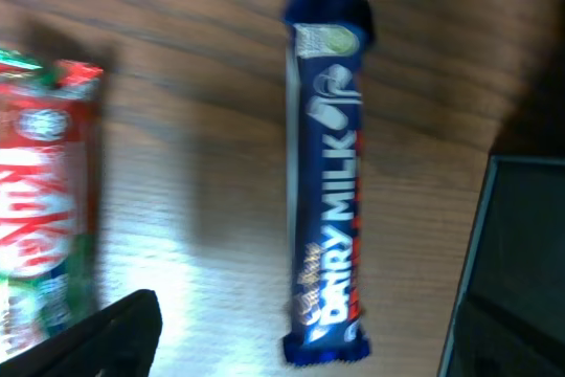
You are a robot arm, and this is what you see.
Question: whats the distance to the blue packet from the gripper fingers
Answer: 9.0 cm

Question: In the camera on the hand, the KitKat bar located at <31, 105> is how much up or down from the gripper center line?
Answer: Up: 5.0 cm

Question: distance camera the KitKat bar located at <31, 105>
Answer: 10.1 cm

Question: Find the left/right offset of the KitKat bar located at <31, 105> relative to the tips of the gripper.
Answer: Left: 8.1 cm

